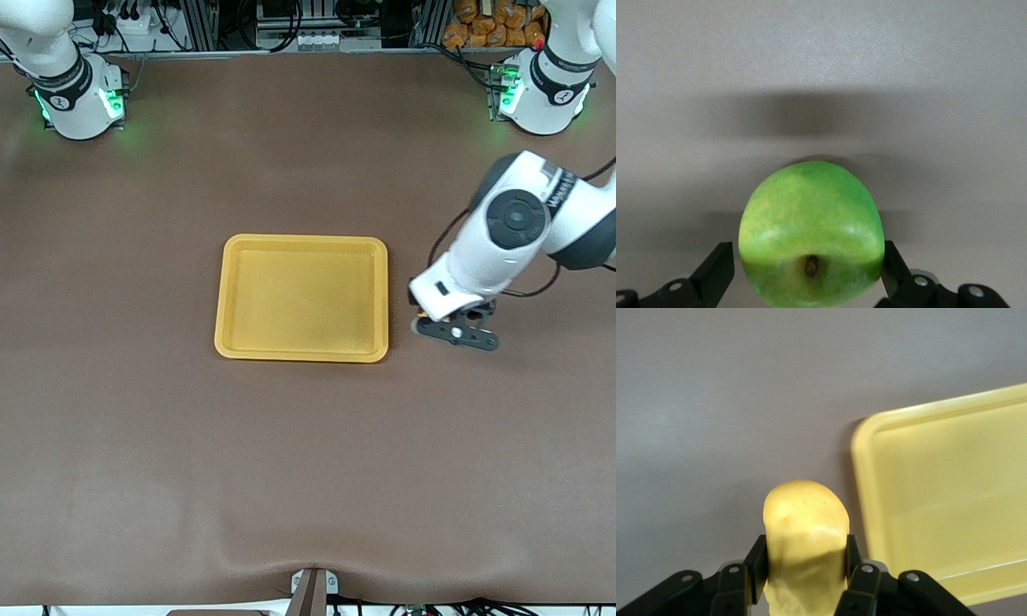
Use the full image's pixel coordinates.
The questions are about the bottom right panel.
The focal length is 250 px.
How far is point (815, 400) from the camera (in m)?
0.28
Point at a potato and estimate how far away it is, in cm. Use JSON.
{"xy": [807, 539], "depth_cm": 13.4}
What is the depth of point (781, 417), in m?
0.28
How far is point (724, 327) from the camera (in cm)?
26.0
